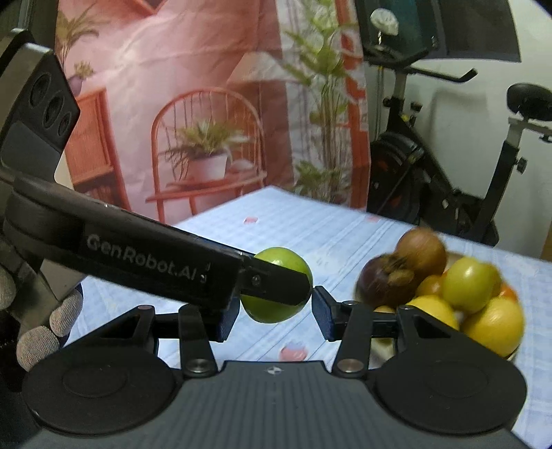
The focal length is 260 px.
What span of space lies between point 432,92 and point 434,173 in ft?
1.616

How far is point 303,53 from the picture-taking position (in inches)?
31.55

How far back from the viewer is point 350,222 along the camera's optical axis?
1.406 ft

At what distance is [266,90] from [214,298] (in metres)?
0.904

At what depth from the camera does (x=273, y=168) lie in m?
0.951

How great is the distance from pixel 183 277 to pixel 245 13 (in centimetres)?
97.9

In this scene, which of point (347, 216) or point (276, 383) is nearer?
point (276, 383)

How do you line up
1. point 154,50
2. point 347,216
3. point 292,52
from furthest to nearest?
point 292,52, point 154,50, point 347,216

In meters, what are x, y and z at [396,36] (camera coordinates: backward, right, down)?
(-1.100, 0.742, -1.169)

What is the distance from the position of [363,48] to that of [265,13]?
46.5cm

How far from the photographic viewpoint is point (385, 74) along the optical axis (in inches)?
47.04

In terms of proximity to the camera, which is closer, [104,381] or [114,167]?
[104,381]

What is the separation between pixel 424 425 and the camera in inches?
1.24

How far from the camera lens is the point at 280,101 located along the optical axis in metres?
0.855

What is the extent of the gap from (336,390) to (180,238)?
2.17 inches

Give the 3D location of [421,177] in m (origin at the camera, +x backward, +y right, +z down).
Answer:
(-0.942, 0.620, -0.220)

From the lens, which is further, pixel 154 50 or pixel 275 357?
pixel 154 50

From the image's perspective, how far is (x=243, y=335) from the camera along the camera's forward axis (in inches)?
9.11

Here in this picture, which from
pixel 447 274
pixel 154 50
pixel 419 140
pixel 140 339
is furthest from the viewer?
pixel 419 140

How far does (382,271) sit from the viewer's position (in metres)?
0.213

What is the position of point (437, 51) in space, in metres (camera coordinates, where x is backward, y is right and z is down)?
(-0.906, 0.865, -0.942)

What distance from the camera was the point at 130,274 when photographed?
0.066 meters

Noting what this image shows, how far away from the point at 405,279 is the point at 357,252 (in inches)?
5.60
